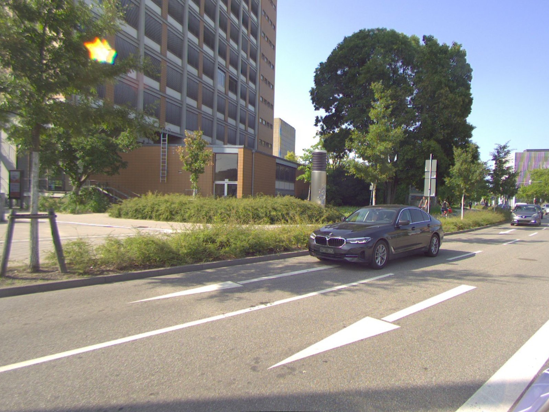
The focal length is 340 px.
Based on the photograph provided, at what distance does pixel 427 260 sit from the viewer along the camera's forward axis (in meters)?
8.93

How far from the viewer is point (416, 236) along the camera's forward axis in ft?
29.3

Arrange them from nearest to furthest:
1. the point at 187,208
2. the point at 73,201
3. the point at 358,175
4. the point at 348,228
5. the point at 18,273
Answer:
the point at 18,273 < the point at 348,228 < the point at 358,175 < the point at 187,208 < the point at 73,201

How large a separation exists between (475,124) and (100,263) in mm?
34829

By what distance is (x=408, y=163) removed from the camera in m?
31.8

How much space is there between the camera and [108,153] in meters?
23.0

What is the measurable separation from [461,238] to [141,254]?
43.2 ft

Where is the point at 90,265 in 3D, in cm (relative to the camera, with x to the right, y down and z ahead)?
(-382, 118, 716)

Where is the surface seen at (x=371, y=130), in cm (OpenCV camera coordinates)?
(401, -297, 1391)

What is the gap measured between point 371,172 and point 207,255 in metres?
8.00

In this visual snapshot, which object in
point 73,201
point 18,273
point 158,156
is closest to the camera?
point 18,273

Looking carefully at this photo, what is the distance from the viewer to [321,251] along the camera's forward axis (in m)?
8.32

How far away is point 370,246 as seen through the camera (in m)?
7.64

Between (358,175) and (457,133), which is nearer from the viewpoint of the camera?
(358,175)

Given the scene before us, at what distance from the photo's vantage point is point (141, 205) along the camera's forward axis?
19.3 meters

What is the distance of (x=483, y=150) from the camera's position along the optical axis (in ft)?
110

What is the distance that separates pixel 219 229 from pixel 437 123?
2819cm

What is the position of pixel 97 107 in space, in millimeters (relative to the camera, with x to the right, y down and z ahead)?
(-3269, -1750, 6361)

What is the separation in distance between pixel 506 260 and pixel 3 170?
110 ft

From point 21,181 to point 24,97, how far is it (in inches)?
1063

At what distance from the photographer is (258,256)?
8.75 m

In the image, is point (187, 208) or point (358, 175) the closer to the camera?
point (358, 175)
